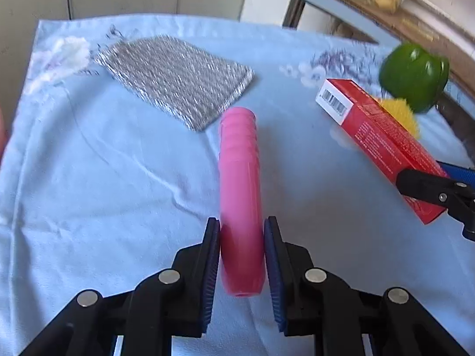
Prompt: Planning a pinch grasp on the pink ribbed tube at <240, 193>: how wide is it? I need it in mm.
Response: In reality, the pink ribbed tube at <240, 193> is 21mm wide.

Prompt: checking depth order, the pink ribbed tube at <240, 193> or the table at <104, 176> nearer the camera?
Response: Looking at the pink ribbed tube at <240, 193> and the table at <104, 176>, what sits nearer the lens is the pink ribbed tube.

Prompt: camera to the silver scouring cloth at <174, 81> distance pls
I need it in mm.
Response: The camera sees the silver scouring cloth at <174, 81> at a depth of 227mm.

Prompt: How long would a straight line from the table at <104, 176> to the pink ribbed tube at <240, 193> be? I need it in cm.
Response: As the crow flies, the table at <104, 176> to the pink ribbed tube at <240, 193> is 9.9cm.

